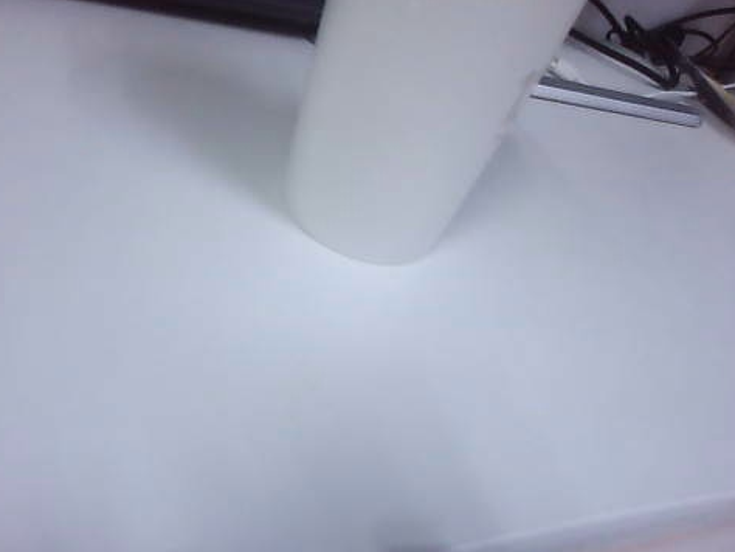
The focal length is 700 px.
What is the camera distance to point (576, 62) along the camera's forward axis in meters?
0.564

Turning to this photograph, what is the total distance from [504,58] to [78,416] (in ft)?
0.535

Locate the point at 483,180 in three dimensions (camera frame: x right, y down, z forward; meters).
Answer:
(0.060, -0.049, 0.365)

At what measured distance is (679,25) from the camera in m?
0.772

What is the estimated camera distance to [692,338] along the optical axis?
318 mm

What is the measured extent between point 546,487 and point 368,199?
11.6cm

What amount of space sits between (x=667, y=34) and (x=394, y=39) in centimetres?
65.6

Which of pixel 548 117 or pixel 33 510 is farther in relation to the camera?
pixel 548 117

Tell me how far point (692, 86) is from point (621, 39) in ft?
0.320

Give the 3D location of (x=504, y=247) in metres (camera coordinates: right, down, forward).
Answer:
(0.063, -0.013, 0.322)

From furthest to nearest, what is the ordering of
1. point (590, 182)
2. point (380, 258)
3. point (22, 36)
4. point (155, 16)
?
point (590, 182) > point (155, 16) > point (22, 36) > point (380, 258)

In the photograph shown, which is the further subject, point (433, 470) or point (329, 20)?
point (329, 20)

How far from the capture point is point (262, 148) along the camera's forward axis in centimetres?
31.5

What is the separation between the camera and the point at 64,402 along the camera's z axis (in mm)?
184

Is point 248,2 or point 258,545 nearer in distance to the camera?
point 258,545

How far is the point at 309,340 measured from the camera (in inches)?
9.16

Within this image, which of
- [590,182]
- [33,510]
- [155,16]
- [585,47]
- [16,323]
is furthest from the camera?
[585,47]

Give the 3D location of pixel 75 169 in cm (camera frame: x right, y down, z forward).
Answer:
(-10.6, -3.9, 25.8)

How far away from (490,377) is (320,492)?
8.6 centimetres

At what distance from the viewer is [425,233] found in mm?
276

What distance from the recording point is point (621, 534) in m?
0.218

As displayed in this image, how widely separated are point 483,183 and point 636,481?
0.570 feet

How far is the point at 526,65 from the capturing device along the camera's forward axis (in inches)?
9.05
